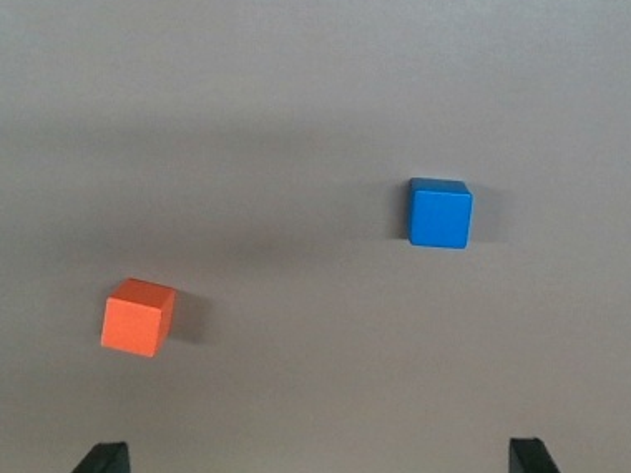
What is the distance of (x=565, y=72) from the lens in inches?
21.17

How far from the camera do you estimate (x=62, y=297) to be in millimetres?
641

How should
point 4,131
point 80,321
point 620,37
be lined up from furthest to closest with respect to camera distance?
point 80,321 → point 4,131 → point 620,37

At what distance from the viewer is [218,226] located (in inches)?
23.89

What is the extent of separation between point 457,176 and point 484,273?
0.097m

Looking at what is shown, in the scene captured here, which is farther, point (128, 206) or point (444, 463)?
point (444, 463)

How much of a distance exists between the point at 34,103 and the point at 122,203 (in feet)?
0.378

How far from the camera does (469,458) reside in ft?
2.177

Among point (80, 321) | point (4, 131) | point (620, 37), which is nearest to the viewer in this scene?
point (620, 37)

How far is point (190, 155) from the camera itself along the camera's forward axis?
588 millimetres

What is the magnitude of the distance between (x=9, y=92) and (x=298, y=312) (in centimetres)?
32.8

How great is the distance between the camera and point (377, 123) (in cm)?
56.5

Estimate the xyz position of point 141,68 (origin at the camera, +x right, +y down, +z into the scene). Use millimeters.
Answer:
(-151, -147, 568)

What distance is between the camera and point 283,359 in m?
0.644

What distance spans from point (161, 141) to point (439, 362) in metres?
0.337

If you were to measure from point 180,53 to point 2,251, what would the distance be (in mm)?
258

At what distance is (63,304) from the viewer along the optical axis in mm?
643

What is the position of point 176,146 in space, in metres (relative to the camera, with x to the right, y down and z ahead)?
(-0.124, -0.081, 0.586)

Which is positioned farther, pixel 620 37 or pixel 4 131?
pixel 4 131

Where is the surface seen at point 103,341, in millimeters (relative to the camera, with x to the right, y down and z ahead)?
(-190, 94, 597)

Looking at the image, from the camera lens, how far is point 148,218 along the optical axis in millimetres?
609

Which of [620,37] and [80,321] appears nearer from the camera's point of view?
[620,37]

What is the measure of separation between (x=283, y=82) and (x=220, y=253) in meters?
0.171
